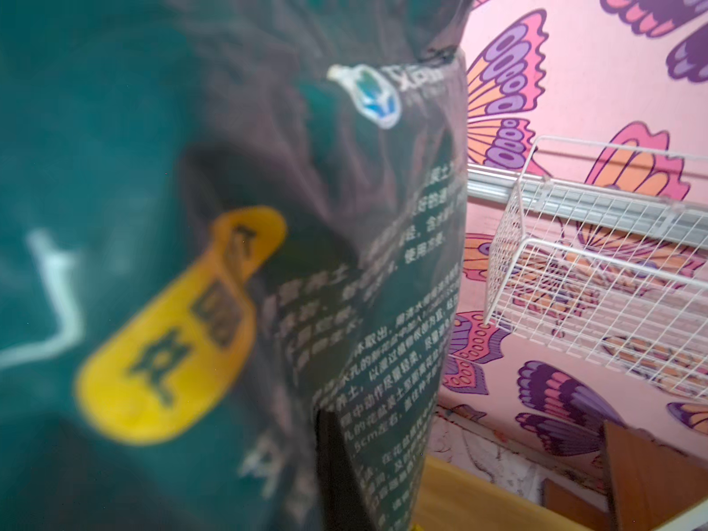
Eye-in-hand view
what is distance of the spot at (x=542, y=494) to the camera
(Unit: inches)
roughly 19.0 inches
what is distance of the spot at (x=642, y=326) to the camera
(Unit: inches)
roughly 16.5 inches
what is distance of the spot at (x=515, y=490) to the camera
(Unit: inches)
roughly 19.1 inches
